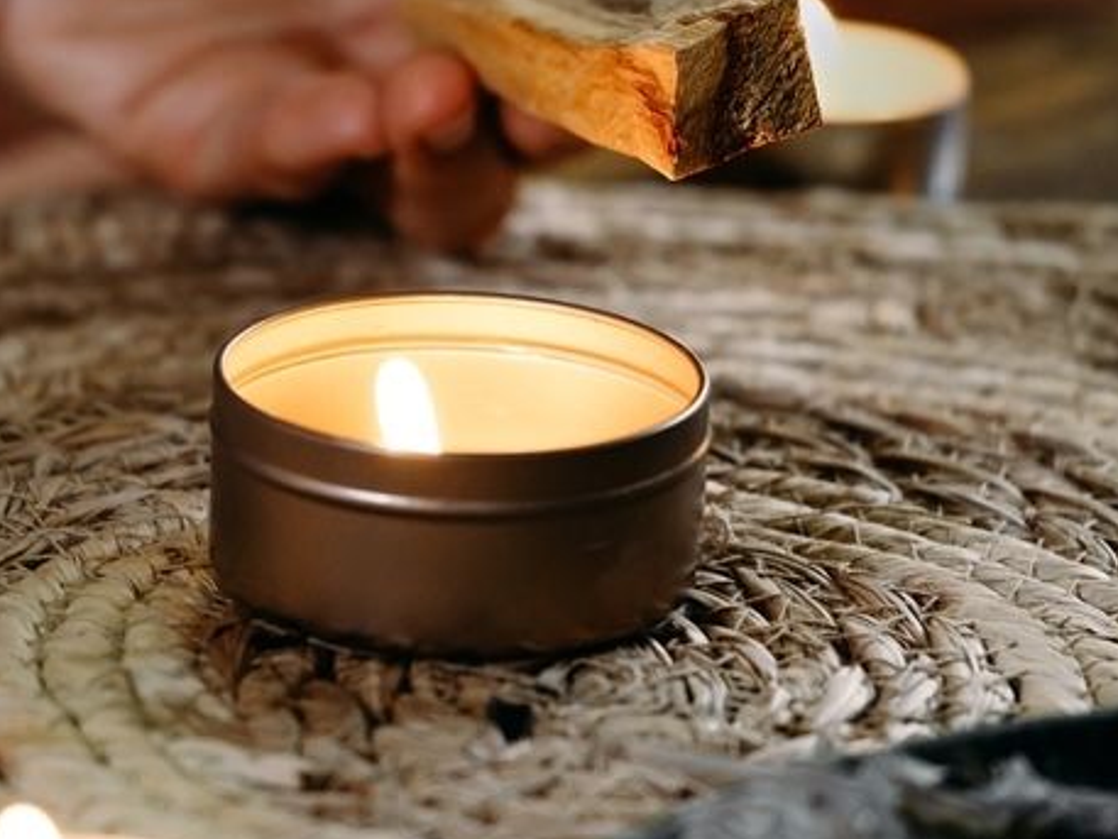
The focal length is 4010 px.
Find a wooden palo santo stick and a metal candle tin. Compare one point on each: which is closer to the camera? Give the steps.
Wooden palo santo stick: at (629, 57), depth: about 51.2 cm
Metal candle tin: at (470, 510), depth: about 46.4 cm
Comparison: 46.4 < 51.2
Closer: metal candle tin
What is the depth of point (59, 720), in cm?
46.5
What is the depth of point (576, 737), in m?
0.462
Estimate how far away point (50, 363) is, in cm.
56.7
